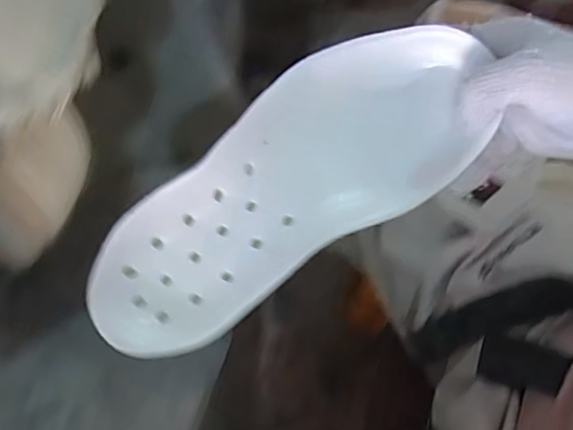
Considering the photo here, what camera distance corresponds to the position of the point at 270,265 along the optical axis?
33.8 cm

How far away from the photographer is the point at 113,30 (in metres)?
0.55

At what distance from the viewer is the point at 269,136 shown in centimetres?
35.2

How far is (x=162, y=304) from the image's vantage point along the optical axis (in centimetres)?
34.3

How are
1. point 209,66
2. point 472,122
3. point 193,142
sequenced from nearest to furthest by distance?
point 472,122, point 209,66, point 193,142

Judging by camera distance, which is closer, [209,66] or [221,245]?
[221,245]

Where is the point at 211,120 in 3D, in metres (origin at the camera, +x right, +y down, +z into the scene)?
(-0.100, -0.126, 0.711)

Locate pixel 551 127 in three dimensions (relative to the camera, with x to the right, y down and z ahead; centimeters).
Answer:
(16.3, -5.4, 32.9)

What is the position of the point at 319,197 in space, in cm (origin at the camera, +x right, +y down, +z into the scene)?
(2.2, -1.2, 35.4)

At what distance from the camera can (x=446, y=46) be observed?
1.157 ft

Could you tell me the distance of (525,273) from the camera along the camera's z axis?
443mm

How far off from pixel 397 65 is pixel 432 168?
0.246 feet

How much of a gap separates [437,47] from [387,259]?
0.22 meters

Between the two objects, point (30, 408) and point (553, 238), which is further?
point (30, 408)

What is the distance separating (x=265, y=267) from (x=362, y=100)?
0.13 m

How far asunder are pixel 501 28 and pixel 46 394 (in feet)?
1.91

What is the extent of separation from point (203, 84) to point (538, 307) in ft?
1.32

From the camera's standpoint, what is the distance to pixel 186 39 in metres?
0.54

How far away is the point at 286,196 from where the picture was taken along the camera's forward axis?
1.159 ft

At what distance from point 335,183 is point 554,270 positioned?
0.710 ft

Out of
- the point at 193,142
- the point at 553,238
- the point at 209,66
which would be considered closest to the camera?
the point at 553,238

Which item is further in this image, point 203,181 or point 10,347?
point 10,347

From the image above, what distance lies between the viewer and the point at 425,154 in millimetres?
356
